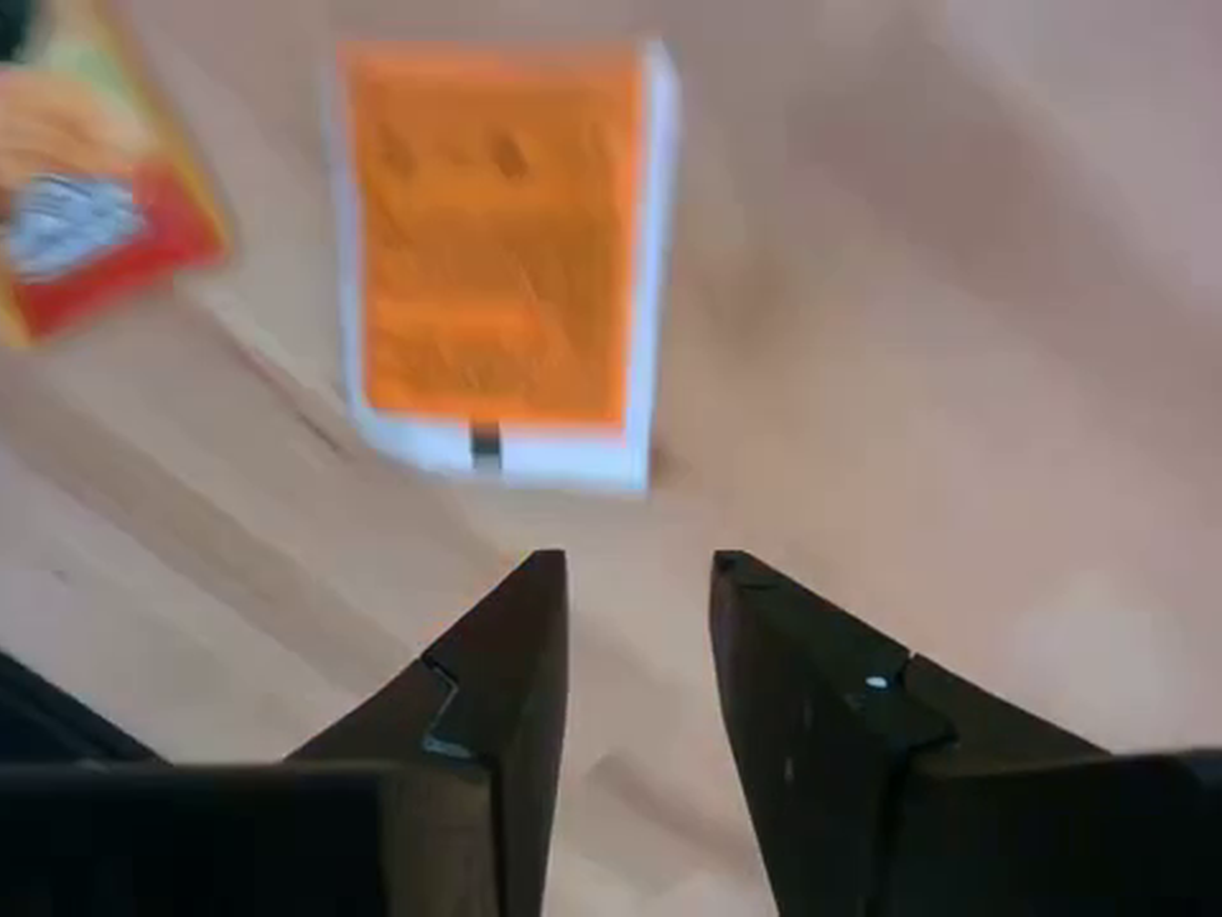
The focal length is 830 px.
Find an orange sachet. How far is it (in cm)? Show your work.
Position in the image: (500, 255)
Edge pixels: (501, 52), (501, 477)
Apparent size = 477 - 52 = 425 px
Physical size: about 8.4 cm
Depth = focal length * physical size / apparent size = 830 * 8.4 / 425 = 16.4 cm
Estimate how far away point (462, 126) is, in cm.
14.9
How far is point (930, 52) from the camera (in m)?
0.135
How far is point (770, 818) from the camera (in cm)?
8.7
